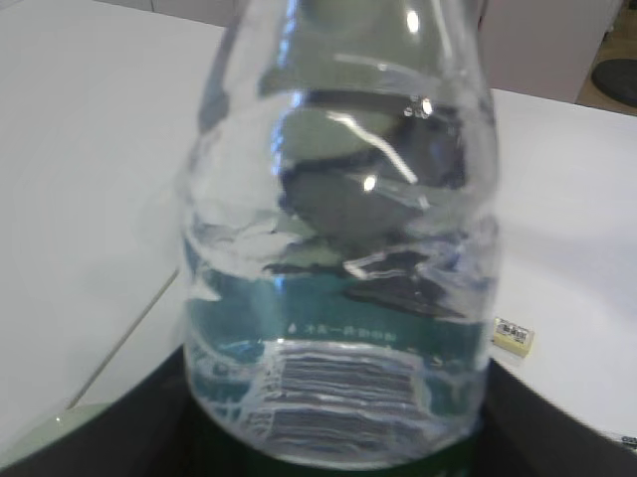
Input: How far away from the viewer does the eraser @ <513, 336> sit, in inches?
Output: Approx. 16 inches
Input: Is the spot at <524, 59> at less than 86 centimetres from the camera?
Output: No
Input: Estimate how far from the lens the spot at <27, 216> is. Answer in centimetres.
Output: Approx. 51 centimetres
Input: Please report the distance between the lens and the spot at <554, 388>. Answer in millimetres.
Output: Approx. 386 millimetres
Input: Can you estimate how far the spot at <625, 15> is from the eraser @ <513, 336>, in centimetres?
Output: Approx. 310 centimetres
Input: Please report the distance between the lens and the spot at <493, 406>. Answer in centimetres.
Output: Approx. 8 centimetres
